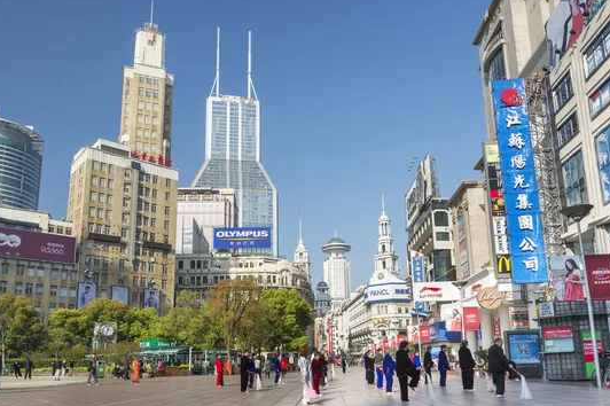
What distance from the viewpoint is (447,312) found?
57901 millimetres

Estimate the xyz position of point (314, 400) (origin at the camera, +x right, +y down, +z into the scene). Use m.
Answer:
(0.33, 6.67, 20.21)

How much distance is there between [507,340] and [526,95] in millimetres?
19382

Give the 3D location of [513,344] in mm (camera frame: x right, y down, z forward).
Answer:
(10334, 7033, 29806)

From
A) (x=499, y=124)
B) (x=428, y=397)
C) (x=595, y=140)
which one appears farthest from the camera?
(x=499, y=124)

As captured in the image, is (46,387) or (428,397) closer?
(428,397)

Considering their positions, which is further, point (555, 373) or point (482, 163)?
point (482, 163)

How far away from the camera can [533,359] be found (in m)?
30.1

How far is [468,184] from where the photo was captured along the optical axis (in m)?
62.3

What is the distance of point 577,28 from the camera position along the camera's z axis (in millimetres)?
36310

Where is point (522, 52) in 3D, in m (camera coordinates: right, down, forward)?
(18.59, -12.90, 51.12)

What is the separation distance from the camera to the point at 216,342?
6545cm

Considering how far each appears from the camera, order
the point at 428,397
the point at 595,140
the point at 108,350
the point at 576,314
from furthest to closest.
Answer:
the point at 108,350
the point at 595,140
the point at 576,314
the point at 428,397

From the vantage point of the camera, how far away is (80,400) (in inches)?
873

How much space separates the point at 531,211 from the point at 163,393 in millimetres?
25369

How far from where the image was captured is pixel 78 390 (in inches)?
1210

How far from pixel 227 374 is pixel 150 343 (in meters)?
9.68

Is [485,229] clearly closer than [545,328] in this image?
No

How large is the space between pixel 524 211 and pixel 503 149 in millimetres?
4366

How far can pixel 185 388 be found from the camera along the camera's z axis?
107ft

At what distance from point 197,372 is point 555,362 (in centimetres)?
4198

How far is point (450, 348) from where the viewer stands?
6509 centimetres

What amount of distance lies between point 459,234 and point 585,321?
40736mm
